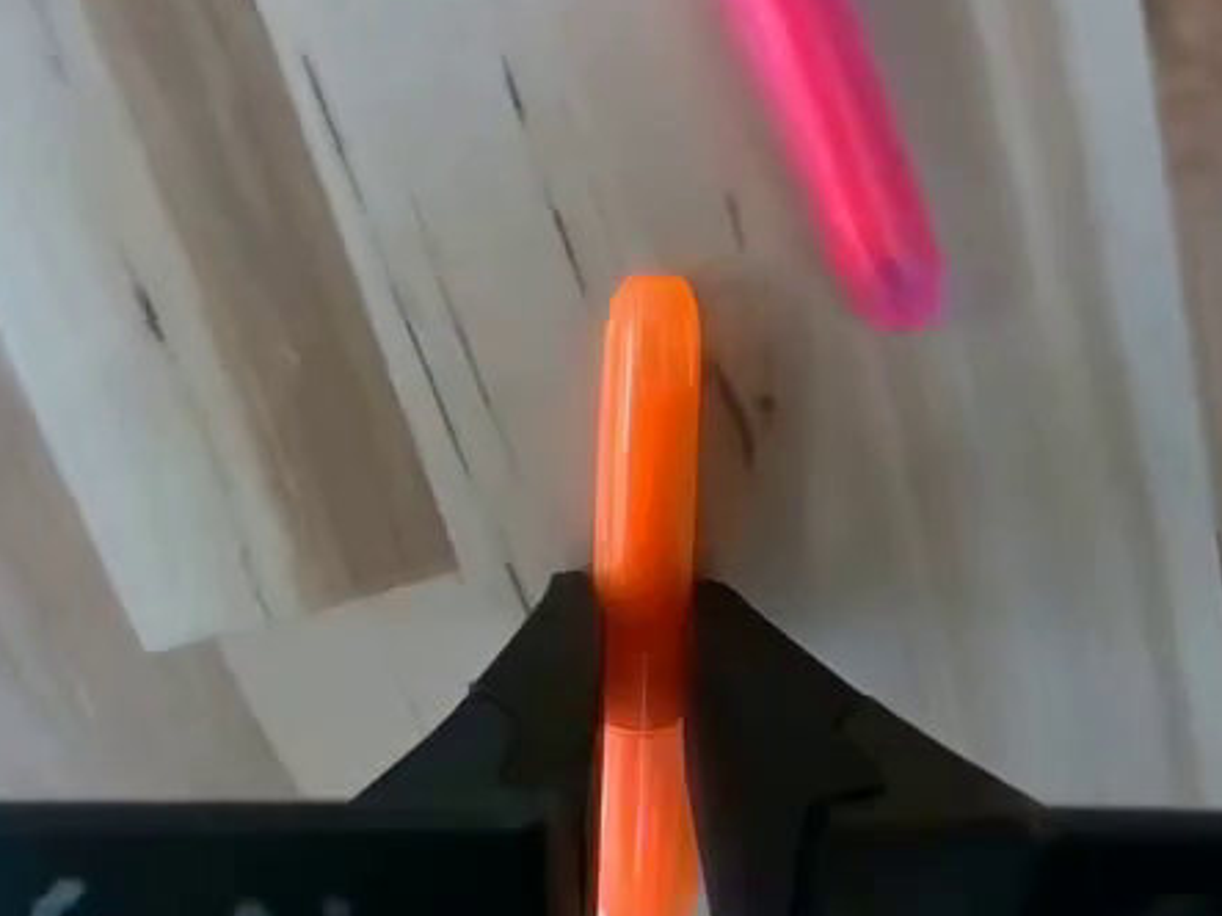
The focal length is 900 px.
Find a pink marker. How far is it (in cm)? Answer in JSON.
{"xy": [795, 23], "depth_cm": 8.6}
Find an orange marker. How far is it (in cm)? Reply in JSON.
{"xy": [649, 431], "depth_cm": 9.7}
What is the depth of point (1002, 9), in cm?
9.1
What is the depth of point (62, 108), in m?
0.10
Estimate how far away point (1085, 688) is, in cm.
10.9
